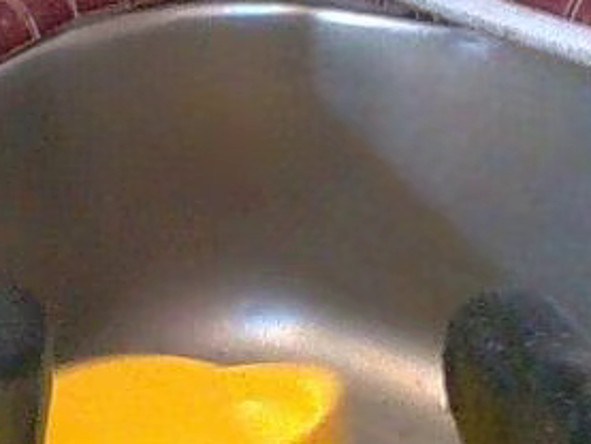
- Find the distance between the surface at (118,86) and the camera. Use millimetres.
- about 277 mm
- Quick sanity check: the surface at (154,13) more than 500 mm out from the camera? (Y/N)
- N
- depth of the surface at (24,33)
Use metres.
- about 0.26 m
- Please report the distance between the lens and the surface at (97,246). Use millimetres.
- about 292 mm
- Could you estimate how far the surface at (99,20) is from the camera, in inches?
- about 11 in
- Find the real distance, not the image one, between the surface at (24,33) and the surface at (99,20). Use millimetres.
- about 25 mm
